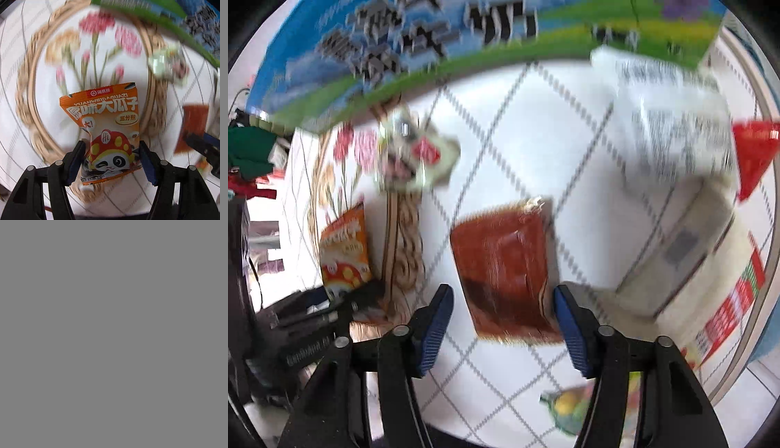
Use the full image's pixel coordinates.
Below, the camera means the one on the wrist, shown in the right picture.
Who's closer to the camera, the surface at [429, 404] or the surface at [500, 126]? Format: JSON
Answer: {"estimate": "surface at [500, 126]"}
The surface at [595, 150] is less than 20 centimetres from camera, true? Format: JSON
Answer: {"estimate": true}
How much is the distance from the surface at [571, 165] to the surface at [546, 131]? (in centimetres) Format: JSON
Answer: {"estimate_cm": 2.2}
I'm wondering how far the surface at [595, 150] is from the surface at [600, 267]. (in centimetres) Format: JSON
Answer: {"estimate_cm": 5.9}
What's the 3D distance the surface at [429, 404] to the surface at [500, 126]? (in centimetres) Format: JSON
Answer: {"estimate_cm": 26.9}
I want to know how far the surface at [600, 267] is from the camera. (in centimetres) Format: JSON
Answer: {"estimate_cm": 10.1}
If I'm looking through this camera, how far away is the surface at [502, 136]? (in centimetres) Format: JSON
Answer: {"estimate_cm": 10.6}
